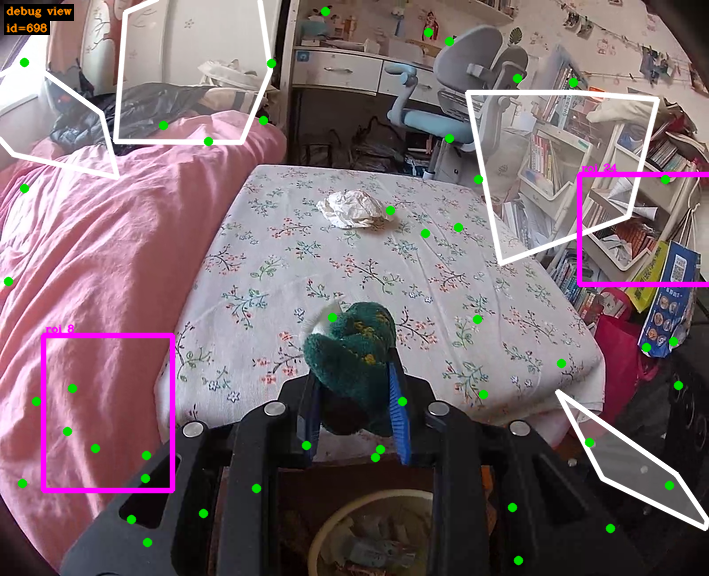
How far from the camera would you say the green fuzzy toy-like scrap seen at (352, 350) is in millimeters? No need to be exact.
103mm
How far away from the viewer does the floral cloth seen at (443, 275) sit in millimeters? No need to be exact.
329mm
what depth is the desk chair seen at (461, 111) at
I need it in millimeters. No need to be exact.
777mm
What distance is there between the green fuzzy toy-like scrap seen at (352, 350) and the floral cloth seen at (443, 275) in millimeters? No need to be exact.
256mm
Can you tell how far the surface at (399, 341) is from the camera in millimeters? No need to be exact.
243mm
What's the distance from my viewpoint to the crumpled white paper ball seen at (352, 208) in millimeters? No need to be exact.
363mm
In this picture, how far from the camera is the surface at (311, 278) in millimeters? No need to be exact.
288mm
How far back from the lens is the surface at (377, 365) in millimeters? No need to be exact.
104mm
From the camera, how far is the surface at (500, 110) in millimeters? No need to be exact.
691mm
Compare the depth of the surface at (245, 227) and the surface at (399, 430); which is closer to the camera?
The surface at (399, 430)
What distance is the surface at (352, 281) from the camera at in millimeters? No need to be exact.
295mm
